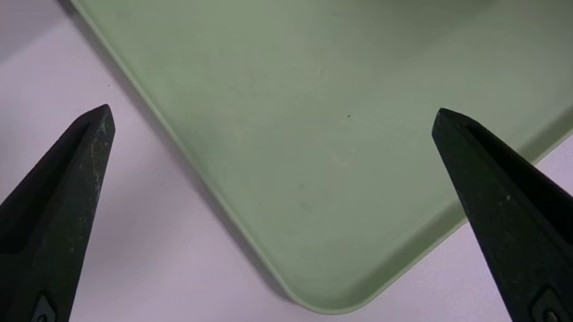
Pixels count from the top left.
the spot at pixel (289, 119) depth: 24.5 centimetres
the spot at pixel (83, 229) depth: 9.5 centimetres
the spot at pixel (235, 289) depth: 24.2 centimetres
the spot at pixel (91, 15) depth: 22.2 centimetres
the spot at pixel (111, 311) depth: 22.9 centimetres
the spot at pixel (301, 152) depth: 24.7 centimetres
